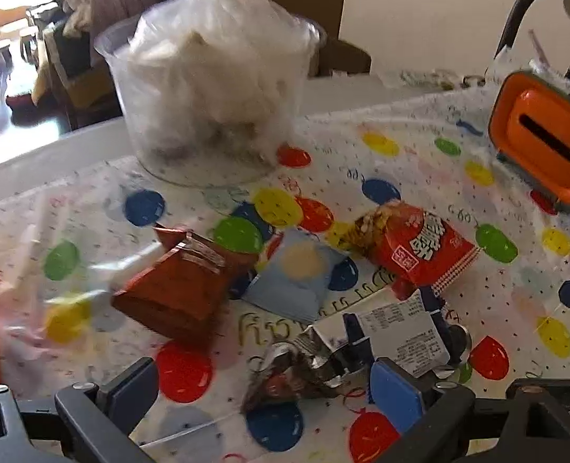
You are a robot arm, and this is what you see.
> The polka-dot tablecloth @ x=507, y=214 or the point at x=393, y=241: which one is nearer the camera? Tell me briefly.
It looks like the point at x=393, y=241 is nearer.
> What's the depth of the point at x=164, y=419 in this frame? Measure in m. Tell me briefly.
Somewhere near 0.230m.
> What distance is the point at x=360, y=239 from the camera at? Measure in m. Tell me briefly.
That's 0.340m.
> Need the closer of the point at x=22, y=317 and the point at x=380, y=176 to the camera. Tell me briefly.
The point at x=22, y=317 is closer to the camera.
